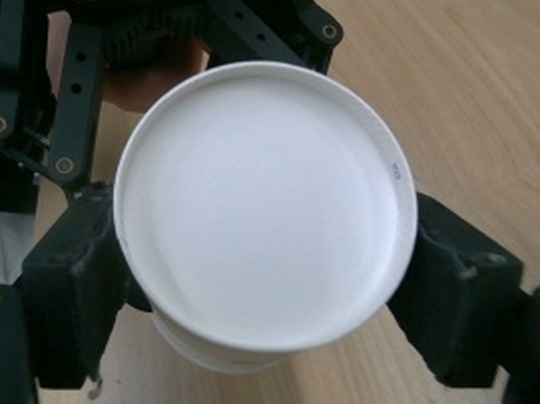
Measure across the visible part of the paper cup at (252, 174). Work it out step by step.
Physical span ≈ 4.9 cm
Edges: (213, 71), (317, 344)
Span in pixels = √((317 - 213)² + (344 - 71)²) = 292 px
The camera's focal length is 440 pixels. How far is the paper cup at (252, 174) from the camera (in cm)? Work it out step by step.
Depth = focal length · physical span / span in pixels = 440 · 4.9 / 292 = 7.4 cm
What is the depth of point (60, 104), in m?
0.13
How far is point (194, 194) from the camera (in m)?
0.07
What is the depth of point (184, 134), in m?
0.08
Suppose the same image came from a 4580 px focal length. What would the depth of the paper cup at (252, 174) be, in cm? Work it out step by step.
Depth = focal length · physical span / span in pixels = 4580 · 4.9 / 292 = 76.9 cm
